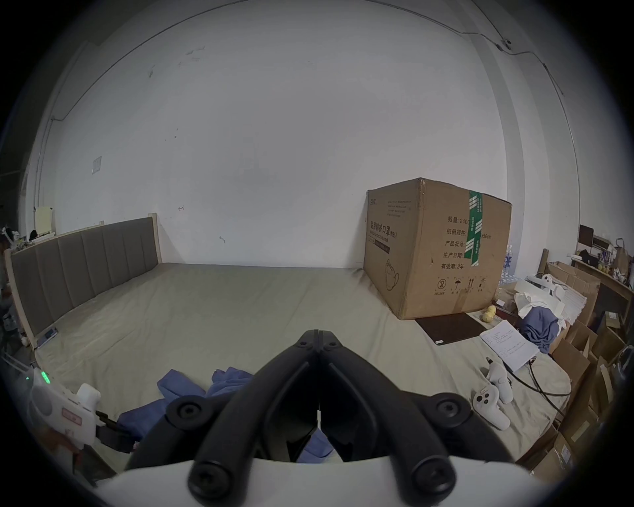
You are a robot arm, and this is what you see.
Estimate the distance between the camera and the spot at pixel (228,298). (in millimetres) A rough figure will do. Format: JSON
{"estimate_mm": 717}

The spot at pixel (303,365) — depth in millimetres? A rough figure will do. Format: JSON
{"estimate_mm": 76}

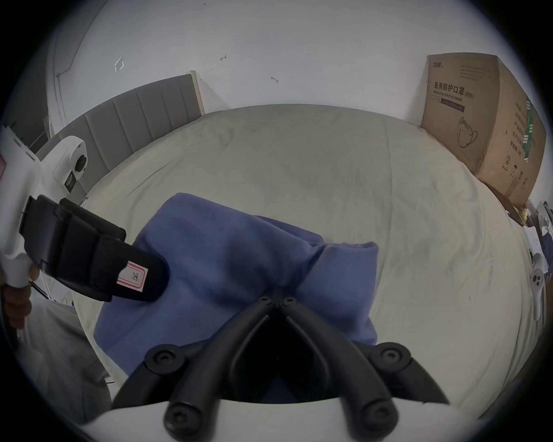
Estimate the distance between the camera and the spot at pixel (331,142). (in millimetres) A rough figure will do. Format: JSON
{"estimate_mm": 328}

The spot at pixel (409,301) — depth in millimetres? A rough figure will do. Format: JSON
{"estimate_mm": 102}

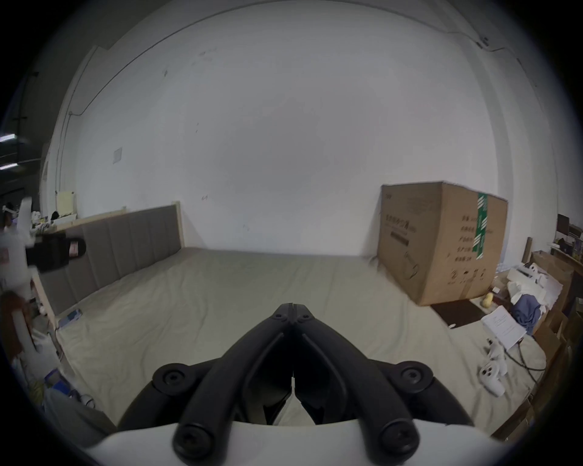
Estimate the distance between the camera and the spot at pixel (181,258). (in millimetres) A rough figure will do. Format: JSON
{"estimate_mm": 1011}

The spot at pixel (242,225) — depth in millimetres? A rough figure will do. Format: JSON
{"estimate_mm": 1191}

